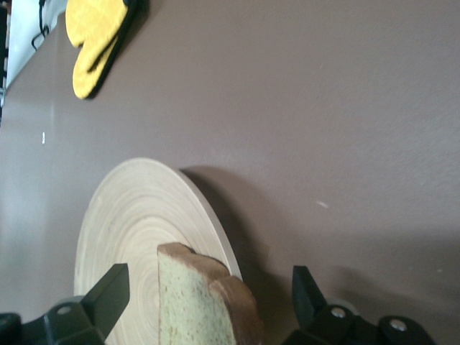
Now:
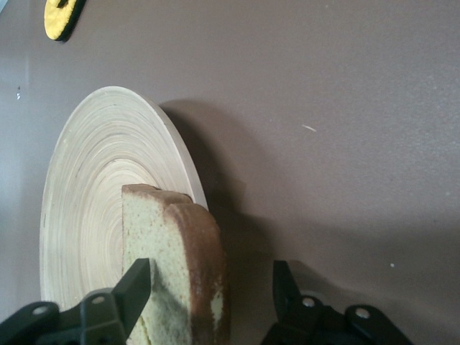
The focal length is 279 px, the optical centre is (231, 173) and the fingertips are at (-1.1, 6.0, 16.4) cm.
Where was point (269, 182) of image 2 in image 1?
[289, 246]
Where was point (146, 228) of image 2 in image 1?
[188, 292]
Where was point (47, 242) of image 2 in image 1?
[80, 289]
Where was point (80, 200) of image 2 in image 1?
[113, 251]
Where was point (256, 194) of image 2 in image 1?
[278, 256]
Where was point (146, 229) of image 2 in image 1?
[188, 293]
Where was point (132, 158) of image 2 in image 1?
[164, 218]
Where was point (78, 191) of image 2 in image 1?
[111, 242]
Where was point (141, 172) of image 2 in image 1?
[173, 230]
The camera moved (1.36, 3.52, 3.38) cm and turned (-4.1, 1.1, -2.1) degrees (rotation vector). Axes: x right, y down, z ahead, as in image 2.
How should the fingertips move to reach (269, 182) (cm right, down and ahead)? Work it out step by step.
Same point in image 1: (289, 246)
Lens distortion: small
With the camera's turn undone = (289, 246) rotated by (4.1, -1.1, 2.1) degrees = (280, 227)
Parallax in y = 227 − 182 = 45 px
Pixels from centre = 227 − 173 = 54 px
Depth = (focal length × move down − pixels from centre × move ahead) ÷ parallax = (279 × 3.52 − 54 × 3.38) ÷ 45 = (982.08 − 182.52) ÷ 45 = 799.56 ÷ 45 = 17.8 cm
Right of the camera = (x − centre x) × depth ÷ focal length = (269 − 231) × 17.8 ÷ 279 = 2.4 cm
Down from the camera = (y − centre y) × depth ÷ focal length = (182 − 173) × 17.8 ÷ 279 = 0.6 cm
Offset = (right, down, depth) − fingertips = (2.4, 0.6, 17.8) − (-1.1, 6.0, 16.4) = (3.5, -5.4, 1.4) cm
Between the fingers? no
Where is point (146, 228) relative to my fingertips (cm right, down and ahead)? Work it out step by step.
Same point in image 1: (188, 292)
Lens distortion: small
With the camera's turn undone = (188, 292) rotated by (4.1, -1.1, 2.1) degrees = (180, 268)
Parallax in y = 268 − 228 = 40 px
Pixels from centre = 268 − 173 = 95 px
Depth = (focal length × move down − pixels from centre × move ahead) ÷ parallax = (279 × 3.52 − 95 × 3.38) ÷ 40 = (982.08 − 321.1) ÷ 40 = 660.98 ÷ 40 = 16.5 cm
Right of the camera = (x − centre x) × depth ÷ focal length = (146 − 231) × 16.5 ÷ 279 = -5.0 cm
Down from the camera = (y − centre y) × depth ÷ focal length = (228 − 173) × 16.5 ÷ 279 = 3.3 cm
Offset = (right, down, depth) − fingertips = (-5.0, 3.3, 16.5) − (-1.1, 6.0, 16.4) = (-3.9, -2.7, 0.1) cm
Between the fingers? no
